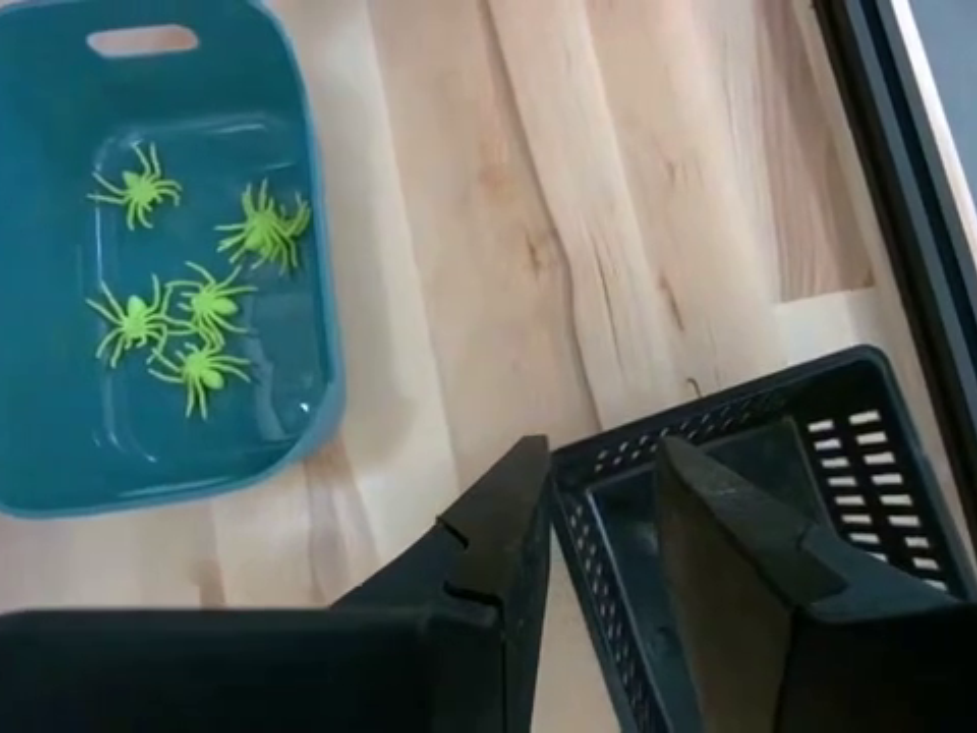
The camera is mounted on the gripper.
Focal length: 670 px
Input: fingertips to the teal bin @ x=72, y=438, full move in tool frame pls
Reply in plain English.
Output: Using the gripper's own axes, the move from the fingertips to the teal bin @ x=72, y=438 is 0.168 m to the left, 0.043 m down and 0.095 m forward.
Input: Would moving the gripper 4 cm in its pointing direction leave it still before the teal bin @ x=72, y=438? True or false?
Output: true
